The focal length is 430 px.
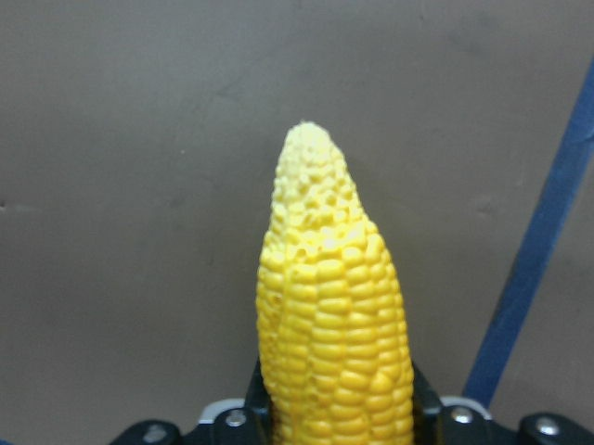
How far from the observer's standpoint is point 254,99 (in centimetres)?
14.7

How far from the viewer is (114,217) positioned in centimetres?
16.0

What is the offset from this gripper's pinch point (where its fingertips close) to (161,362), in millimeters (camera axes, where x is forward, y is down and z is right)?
(4, -4, -65)

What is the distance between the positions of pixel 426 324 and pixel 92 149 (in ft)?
0.444

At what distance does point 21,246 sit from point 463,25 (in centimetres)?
17.9

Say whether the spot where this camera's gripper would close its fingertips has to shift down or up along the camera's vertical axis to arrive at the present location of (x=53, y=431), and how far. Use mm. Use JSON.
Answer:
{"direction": "down", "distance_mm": 28}

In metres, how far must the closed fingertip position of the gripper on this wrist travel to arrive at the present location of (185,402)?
0.058

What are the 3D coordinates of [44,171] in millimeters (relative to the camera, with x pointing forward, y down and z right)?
(163, -19, -98)

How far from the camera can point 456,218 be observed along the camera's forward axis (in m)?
0.141

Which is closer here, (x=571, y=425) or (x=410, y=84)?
(x=571, y=425)

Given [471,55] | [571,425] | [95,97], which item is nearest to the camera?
[571,425]

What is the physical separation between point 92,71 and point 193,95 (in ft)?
0.129

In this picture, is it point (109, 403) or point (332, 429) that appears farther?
point (109, 403)

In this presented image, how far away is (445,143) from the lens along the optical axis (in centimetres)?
13.9

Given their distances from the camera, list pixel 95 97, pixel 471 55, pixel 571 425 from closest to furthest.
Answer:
pixel 571 425, pixel 471 55, pixel 95 97

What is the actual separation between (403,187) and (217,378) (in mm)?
98

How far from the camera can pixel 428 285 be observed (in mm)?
145

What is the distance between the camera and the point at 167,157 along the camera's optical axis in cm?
15.4

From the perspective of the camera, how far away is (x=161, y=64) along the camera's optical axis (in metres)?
0.151

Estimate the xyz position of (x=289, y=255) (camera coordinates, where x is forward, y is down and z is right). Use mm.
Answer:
(112, 9, -3)

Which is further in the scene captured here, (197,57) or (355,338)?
(197,57)

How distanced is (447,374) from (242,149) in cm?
10.5

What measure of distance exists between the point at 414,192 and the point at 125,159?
0.340ft

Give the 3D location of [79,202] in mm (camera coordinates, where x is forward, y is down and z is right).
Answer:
(162, -7, -84)

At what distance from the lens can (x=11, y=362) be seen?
0.573ft

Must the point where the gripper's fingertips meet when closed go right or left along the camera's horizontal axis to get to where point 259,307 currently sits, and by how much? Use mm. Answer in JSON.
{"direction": "left", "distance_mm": 24}

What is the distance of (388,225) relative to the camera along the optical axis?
145 mm
